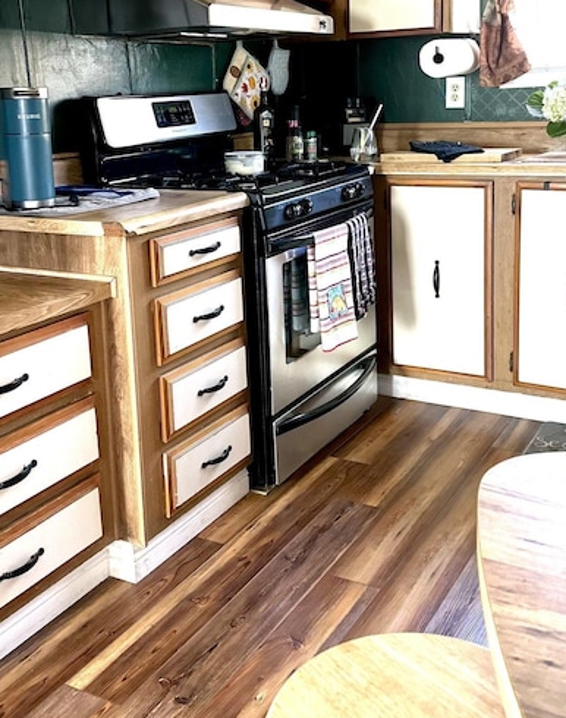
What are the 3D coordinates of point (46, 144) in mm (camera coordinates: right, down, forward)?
(-624, -566, 2306)

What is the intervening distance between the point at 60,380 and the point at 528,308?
178 centimetres

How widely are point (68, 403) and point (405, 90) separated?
221 cm

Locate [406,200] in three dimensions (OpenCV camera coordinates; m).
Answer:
(0.47, -0.60, 3.31)

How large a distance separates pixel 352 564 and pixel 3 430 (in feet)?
3.23

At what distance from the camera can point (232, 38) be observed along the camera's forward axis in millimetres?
3332

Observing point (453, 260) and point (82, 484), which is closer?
point (82, 484)

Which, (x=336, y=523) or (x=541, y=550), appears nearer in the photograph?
(x=541, y=550)

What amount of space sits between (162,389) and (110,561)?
0.48 metres

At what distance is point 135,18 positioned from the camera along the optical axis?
2597 millimetres

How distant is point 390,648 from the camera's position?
1.35 meters

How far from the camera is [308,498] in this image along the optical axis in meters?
2.79

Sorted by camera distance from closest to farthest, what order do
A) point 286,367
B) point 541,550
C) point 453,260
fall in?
point 541,550 < point 286,367 < point 453,260

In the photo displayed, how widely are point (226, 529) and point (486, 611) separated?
5.86 ft

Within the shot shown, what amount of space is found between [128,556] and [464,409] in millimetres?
1571

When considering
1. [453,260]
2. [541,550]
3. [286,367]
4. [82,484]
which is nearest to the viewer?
[541,550]

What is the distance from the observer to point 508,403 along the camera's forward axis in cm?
338

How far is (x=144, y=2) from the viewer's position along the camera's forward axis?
257 cm

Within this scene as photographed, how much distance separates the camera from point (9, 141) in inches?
88.5

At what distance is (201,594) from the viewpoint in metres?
2.33

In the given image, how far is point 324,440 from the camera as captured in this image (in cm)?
308

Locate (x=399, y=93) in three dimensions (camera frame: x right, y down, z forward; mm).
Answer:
(496, -1130, 3685)

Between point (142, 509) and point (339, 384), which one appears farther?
point (339, 384)
